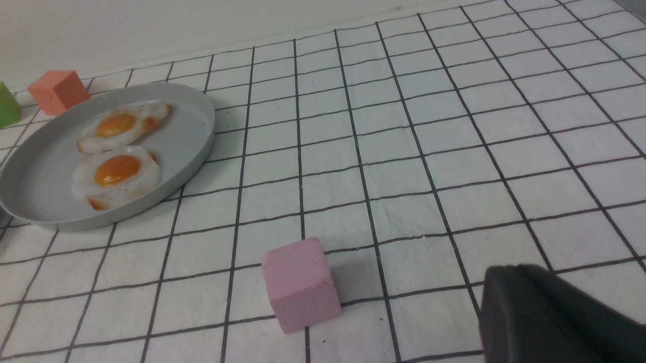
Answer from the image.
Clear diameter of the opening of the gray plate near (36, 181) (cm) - 17.8 cm
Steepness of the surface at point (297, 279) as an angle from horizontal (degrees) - 3°
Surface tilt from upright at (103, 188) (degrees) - 80°
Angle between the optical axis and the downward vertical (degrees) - 48°
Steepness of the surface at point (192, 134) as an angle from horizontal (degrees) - 2°
